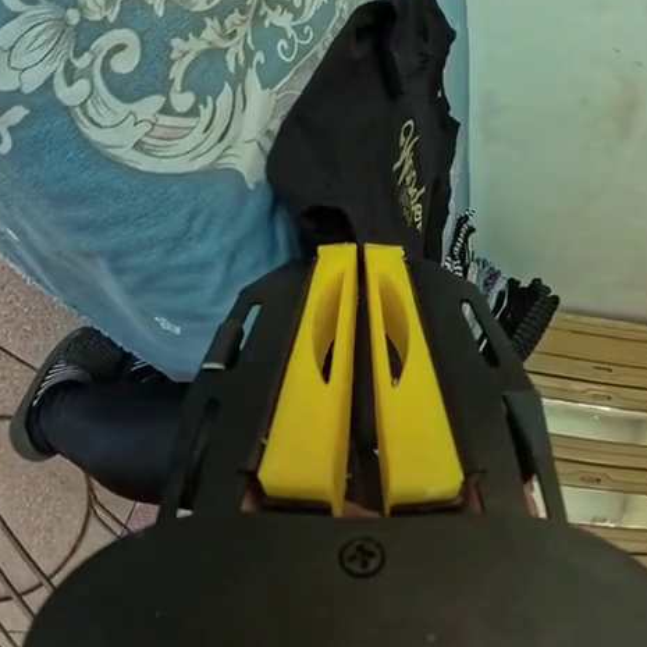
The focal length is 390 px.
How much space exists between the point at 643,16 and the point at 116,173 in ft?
3.752

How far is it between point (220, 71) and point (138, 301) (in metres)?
0.150

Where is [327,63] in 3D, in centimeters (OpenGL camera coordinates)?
(0.0, 20.4, -26.4)

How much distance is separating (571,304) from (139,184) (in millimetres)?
1972

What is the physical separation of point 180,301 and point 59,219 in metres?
0.090

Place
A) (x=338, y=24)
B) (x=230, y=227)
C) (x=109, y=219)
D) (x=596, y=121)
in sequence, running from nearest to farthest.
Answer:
(x=109, y=219), (x=230, y=227), (x=338, y=24), (x=596, y=121)

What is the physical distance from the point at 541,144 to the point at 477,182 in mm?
287

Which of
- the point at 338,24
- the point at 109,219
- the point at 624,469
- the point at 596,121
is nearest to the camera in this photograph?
the point at 109,219

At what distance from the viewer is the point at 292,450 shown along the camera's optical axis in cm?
7.1

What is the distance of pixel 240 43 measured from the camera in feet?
0.583

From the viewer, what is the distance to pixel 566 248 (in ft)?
4.458

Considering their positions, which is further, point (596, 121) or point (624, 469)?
point (624, 469)

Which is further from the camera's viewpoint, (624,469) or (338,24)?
(624,469)

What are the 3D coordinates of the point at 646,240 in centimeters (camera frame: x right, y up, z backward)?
(122.1, 27.3, -113.5)

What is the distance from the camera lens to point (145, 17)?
0.120m

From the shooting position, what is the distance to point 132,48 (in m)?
0.122

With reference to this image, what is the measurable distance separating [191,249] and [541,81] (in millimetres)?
1102

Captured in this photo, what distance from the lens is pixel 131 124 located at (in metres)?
0.139

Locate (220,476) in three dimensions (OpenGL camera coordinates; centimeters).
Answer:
(-1.9, -2.8, -6.8)

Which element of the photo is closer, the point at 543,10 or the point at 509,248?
the point at 543,10

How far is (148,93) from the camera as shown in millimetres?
138

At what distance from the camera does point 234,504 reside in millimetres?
64

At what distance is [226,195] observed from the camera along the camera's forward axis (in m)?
0.199
